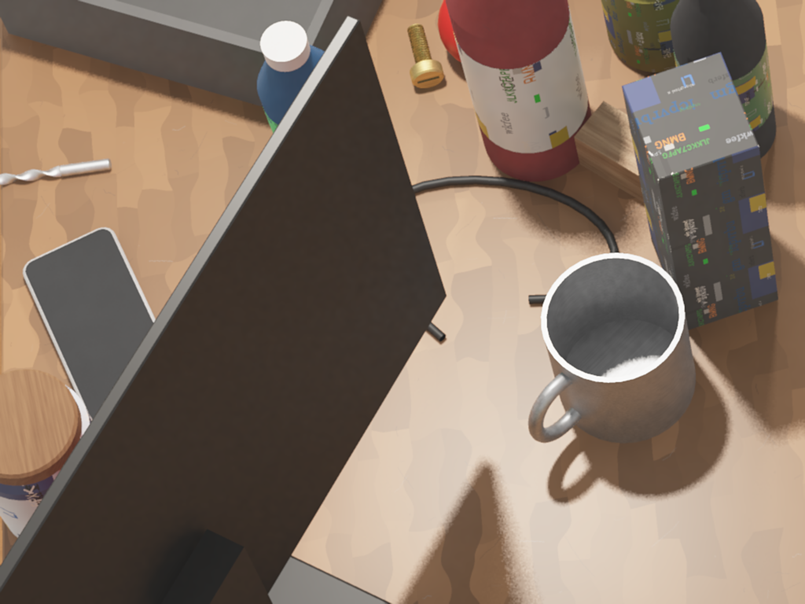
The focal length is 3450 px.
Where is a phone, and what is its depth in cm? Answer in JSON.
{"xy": [90, 311], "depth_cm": 233.6}
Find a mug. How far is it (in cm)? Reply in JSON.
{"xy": [615, 351], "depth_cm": 226.6}
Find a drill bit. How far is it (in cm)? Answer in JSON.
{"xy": [59, 171], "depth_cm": 239.3}
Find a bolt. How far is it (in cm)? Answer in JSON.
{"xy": [424, 63], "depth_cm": 236.6}
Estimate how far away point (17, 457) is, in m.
2.172
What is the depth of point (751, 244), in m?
2.191
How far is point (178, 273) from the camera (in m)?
2.348
